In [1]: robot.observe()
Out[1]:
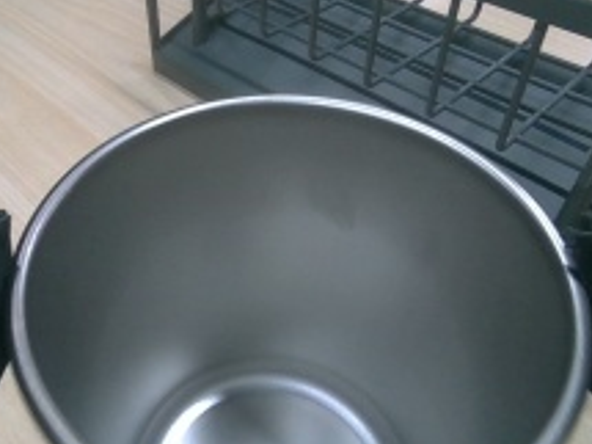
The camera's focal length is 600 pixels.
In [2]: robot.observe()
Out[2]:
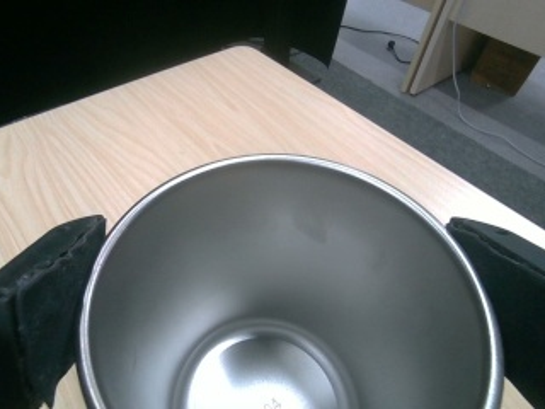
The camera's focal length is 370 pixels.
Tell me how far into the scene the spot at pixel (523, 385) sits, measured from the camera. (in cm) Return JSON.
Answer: {"answer_cm": 7.2}
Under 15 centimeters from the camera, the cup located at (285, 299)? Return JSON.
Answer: {"answer": true}
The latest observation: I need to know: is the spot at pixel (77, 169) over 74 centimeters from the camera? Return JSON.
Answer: {"answer": false}
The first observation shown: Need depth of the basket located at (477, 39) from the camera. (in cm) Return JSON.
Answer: {"answer_cm": 26.7}
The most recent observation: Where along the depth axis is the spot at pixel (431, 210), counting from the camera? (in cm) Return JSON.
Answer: {"answer_cm": 35.7}
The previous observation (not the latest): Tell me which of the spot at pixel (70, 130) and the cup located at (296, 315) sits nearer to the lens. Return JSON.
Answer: {"answer": "cup located at (296, 315)"}
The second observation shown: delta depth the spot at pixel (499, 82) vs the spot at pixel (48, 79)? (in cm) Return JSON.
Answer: {"answer_cm": 105.2}
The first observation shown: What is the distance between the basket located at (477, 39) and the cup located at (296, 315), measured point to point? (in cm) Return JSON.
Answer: {"answer_cm": 18.8}
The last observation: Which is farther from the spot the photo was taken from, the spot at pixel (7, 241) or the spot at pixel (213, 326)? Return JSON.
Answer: {"answer": "spot at pixel (7, 241)"}
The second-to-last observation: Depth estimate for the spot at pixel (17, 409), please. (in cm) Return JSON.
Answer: {"answer_cm": 17.7}
